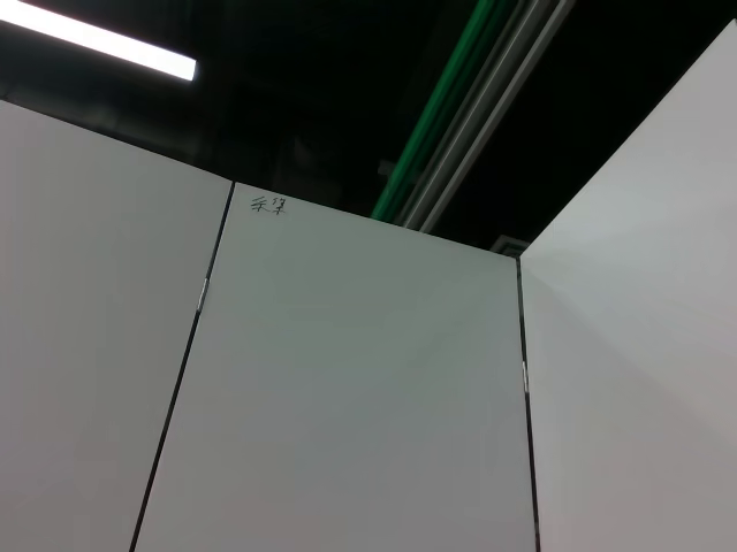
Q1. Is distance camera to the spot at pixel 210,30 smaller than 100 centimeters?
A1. nope

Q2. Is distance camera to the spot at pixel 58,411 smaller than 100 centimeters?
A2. yep

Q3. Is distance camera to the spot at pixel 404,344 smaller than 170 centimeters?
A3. yep

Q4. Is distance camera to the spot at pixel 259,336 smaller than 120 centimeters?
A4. yep

